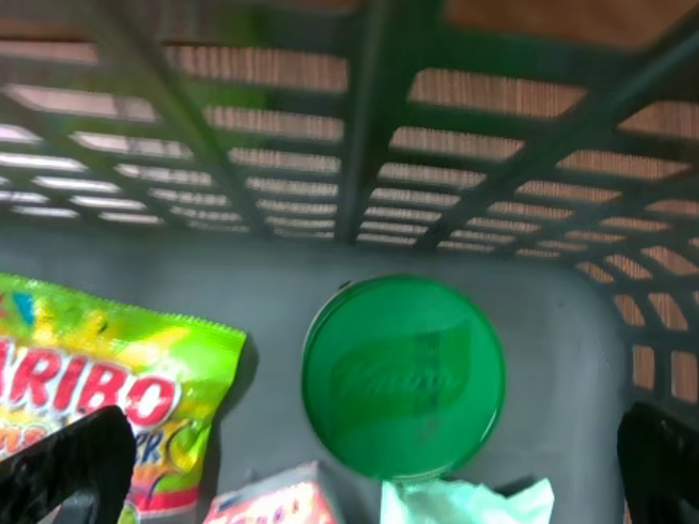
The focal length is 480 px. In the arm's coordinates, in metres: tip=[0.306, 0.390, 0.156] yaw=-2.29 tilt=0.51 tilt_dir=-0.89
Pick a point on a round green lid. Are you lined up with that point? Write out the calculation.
Round green lid: pixel (402, 375)
Where the gripper would land: (360, 380)
Error right in the picture ≈ 0.012 m
Error up in the picture ≈ 0.001 m
Picture right, in the arm's axes = (cos(yaw), sin(yaw)) = (cos(-2.29), sin(-2.29)) = (-0.659, -0.752)
Picture up, in the arm's axes = (-sin(yaw), cos(yaw)) = (0.752, -0.659)
Move = error right × picture right + error up × picture up = 0.012 × (-0.659, -0.752) + 0.001 × (0.752, -0.659) = (-0.007, -0.010) m
New position = tip + move = (0.306, 0.390) + (-0.007, -0.010) = (0.299, 0.380) m
Distance to move = √((-0.007)² + (-0.010)²) = 0.012 m
Lined up (within 0.02 m)? 0.012 < 0.02, so yes
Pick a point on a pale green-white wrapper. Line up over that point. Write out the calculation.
Pale green-white wrapper: pixel (473, 502)
Where the gripper would land: (360, 380)
Error right in the picture ≈ 0.056 m
Error up in the picture ≈ -0.070 m
Picture right, in the arm's axes = (cos(yaw), sin(yaw)) = (cos(-2.29), sin(-2.29)) = (-0.659, -0.752)
Picture up, in the arm's axes = (-sin(yaw), cos(yaw)) = (0.752, -0.659)
Move = error right × picture right + error up × picture up = 0.056 × (-0.659, -0.752) + (-0.070) × (0.752, -0.659) = (-0.090, 0.004) m
New position = tip + move = (0.306, 0.390) + (-0.090, 0.004) = (0.216, 0.394) m
Distance to move = √((-0.090)² + 0.004²) = 0.090 m
Lined up before the move (within 0.02 m)? 0.090 ≥ 0.02, so no
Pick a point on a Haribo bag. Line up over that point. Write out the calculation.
Haribo bag: pixel (50, 387)
Where the gripper would land: (360, 380)
Error right in the picture ≈ -0.126 m
Error up in the picture ≈ -0.013 m
Picture right, in the arm's axes = (cos(yaw), sin(yaw)) = (cos(-2.29), sin(-2.29)) = (-0.659, -0.752)
Picture up, in the arm's axes = (-sin(yaw), cos(yaw)) = (0.752, -0.659)
Move = error right × picture right + error up × picture up = -0.126 × (-0.659, -0.752) + (-0.013) × (0.752, -0.659) = (0.073, 0.103) m
New position = tip + move = (0.306, 0.390) + (0.073, 0.103) = (0.379, 0.493) m
Distance to move = √(0.073² + 0.103²) = 0.126 m
Lined up before the move (within 0.02 m)? 0.126 ≥ 0.02, so no
